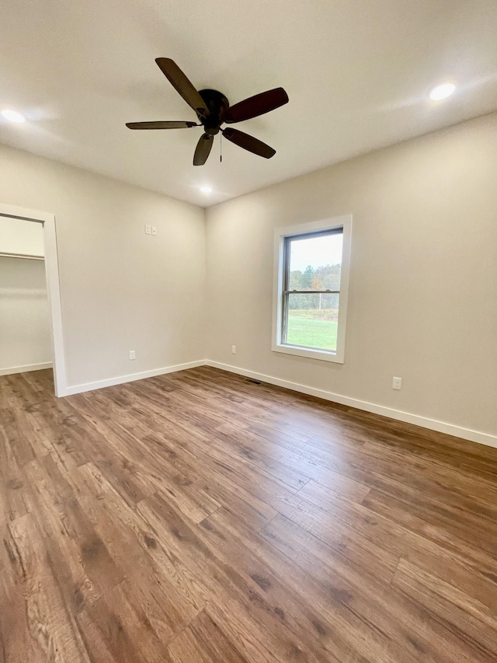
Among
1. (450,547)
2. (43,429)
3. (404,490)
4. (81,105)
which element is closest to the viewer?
(450,547)

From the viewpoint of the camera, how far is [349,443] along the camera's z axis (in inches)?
88.6

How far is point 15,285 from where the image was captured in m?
4.18

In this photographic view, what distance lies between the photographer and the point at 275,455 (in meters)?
2.08

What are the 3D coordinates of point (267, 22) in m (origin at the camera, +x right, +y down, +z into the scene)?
(0.11, -1.72, 1.44)

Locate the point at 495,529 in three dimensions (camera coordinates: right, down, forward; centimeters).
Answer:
(136, 109, 142)

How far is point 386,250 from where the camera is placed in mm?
2648

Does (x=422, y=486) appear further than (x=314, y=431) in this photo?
No

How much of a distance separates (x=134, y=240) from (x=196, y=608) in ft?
12.5

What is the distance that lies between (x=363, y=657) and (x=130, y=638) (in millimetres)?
826

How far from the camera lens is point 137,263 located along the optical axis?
370 cm

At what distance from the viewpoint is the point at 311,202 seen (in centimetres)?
316

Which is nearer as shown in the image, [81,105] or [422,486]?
[422,486]

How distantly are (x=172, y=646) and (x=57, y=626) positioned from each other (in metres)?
0.45

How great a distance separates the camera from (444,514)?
152cm

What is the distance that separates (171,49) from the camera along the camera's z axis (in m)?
1.60

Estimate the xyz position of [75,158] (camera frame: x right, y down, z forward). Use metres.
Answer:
(-1.93, -1.93, 2.88)

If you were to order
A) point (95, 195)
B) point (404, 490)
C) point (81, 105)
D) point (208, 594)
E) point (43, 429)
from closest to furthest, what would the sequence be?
point (208, 594) < point (404, 490) < point (81, 105) < point (43, 429) < point (95, 195)

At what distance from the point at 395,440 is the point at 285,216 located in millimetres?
2855

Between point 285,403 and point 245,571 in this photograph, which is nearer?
point 245,571

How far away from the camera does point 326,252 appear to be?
3215 mm

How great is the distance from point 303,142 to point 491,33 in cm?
135

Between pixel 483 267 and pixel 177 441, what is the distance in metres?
3.01
